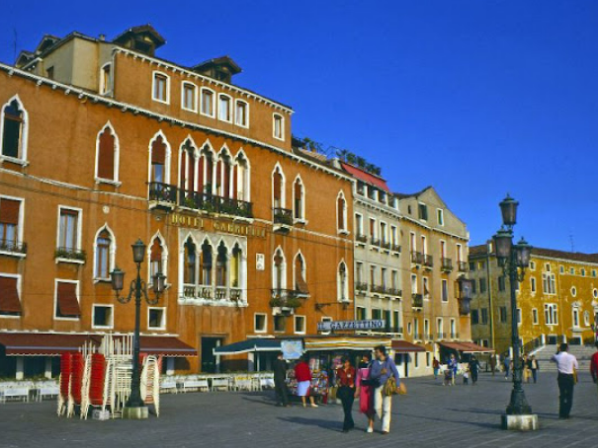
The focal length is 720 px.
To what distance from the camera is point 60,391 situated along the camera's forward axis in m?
18.2

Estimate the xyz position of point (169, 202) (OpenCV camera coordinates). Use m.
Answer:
(-5.72, -0.94, 32.11)

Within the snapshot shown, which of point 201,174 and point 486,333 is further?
point 486,333

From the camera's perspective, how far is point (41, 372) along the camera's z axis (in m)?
27.2

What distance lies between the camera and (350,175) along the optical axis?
4443 centimetres

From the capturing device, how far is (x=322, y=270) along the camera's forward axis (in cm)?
4082

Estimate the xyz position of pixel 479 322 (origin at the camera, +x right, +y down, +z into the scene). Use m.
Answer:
(17.58, 9.56, 69.75)

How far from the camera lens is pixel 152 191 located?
3193 centimetres

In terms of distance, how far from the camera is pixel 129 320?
98.8 ft

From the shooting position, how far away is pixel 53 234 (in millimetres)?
28320

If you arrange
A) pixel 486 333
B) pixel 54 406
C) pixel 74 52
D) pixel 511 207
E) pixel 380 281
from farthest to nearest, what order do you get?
pixel 486 333 → pixel 380 281 → pixel 74 52 → pixel 54 406 → pixel 511 207

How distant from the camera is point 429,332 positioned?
172 ft

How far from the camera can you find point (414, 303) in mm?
50617

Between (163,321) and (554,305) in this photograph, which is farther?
(554,305)

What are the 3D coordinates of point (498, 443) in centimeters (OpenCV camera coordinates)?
(324, 357, 1165)

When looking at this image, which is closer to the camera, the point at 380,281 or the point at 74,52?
the point at 74,52

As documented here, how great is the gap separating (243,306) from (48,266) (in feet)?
33.2

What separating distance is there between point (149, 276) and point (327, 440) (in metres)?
19.8

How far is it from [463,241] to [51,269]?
37864 mm

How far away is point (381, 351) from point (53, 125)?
19820 mm

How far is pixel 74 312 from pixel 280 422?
14.1m

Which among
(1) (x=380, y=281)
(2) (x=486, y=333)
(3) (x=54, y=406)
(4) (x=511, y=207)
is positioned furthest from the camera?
(2) (x=486, y=333)

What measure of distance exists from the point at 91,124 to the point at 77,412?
15.0 metres
